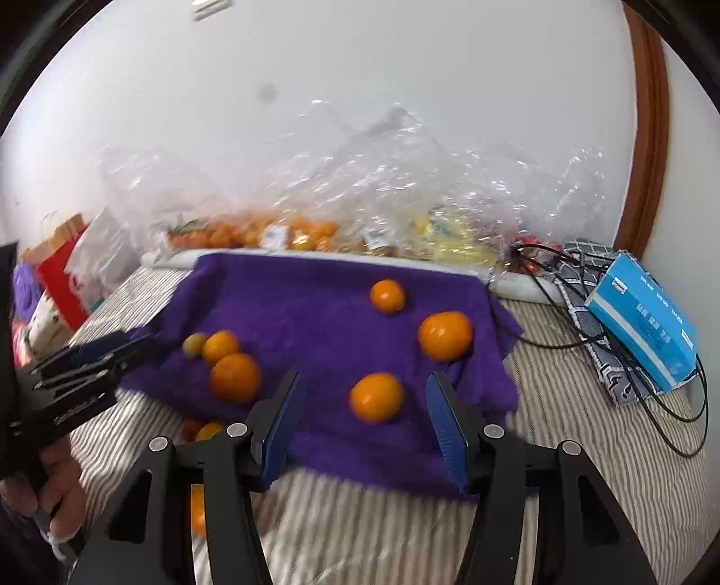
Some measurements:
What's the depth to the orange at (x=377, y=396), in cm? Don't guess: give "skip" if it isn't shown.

17.6

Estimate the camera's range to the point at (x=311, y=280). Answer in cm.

31.5

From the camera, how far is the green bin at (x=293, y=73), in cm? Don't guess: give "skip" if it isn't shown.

skip

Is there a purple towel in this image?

Yep.

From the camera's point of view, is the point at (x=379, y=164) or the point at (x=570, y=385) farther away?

point at (x=379, y=164)

